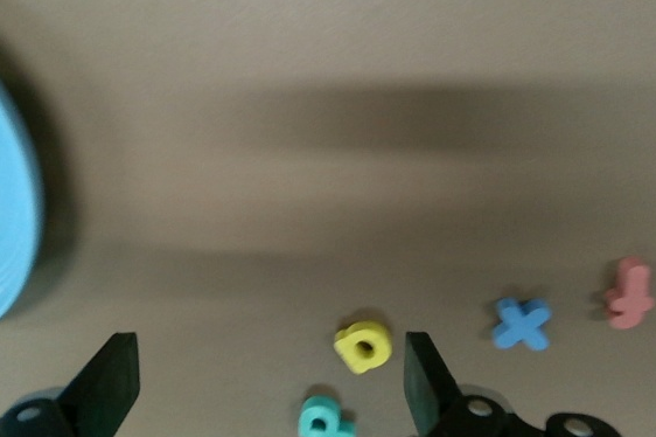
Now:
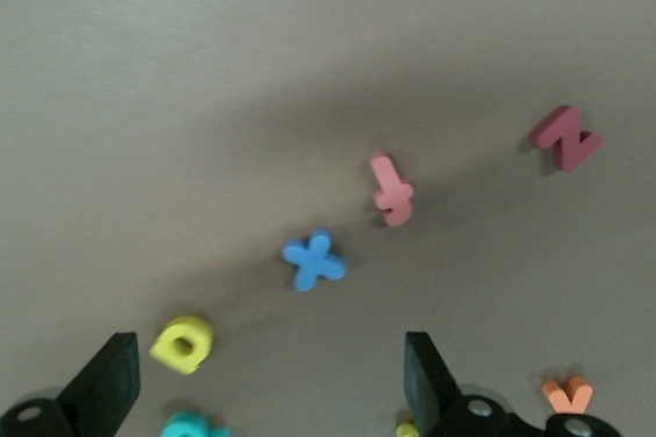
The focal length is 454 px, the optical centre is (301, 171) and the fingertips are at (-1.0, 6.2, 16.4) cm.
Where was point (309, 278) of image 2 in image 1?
[512, 339]
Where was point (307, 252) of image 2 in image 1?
[522, 318]
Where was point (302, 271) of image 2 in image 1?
[509, 331]
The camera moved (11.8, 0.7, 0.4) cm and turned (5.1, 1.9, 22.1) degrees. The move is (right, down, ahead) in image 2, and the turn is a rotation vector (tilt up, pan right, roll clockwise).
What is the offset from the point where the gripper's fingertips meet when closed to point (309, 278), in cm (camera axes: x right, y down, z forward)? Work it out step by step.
Same point in image 1: (512, 339)
Lens distortion: small
Without the rotation = (512, 339) rotated by (-5.1, -1.9, -22.1) degrees = (556, 291)
Disparity in x = 556 − 309 = 247 px
Pixels from centre = 556 − 301 = 255 px
Depth = (focal length × move right − pixels from centre × move ahead) ÷ disparity = (454 × 11.8 − 255 × 0.4) ÷ 247 = (5357.2 − 102) ÷ 247 = 5255.2 ÷ 247 = 21.3 cm
Right of the camera = (x − centre x) × depth ÷ focal length = (309 − 301) × 21.3 ÷ 454 = 0.4 cm
Down from the camera = (y − centre y) × depth ÷ focal length = (278 − 171) × 21.3 ÷ 454 = 5.0 cm
Offset = (right, down, depth) − fingertips = (0.4, 5.0, 21.3) − (-1.0, 6.2, 16.4) = (1.4, -1.2, 4.9) cm
Between the fingers? no
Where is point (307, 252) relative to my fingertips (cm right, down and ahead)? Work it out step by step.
Same point in image 1: (522, 318)
Lens distortion: small
Without the rotation = (522, 318) rotated by (-5.1, -1.9, -22.1) degrees = (556, 267)
Disparity in x = 556 − 307 = 249 px
Pixels from centre = 556 − 301 = 255 px
Depth = (focal length × move right − pixels from centre × move ahead) ÷ disparity = (454 × 11.8 − 255 × 0.4) ÷ 249 = (5357.2 − 102) ÷ 249 = 5255.2 ÷ 249 = 21.1 cm
Right of the camera = (x − centre x) × depth ÷ focal length = (307 − 301) × 21.1 ÷ 454 = 0.3 cm
Down from the camera = (y − centre y) × depth ÷ focal length = (252 − 171) × 21.1 ÷ 454 = 3.8 cm
Offset = (right, down, depth) − fingertips = (0.3, 3.8, 21.1) − (-1.0, 6.2, 16.4) = (1.3, -2.4, 4.7) cm
Between the fingers? no
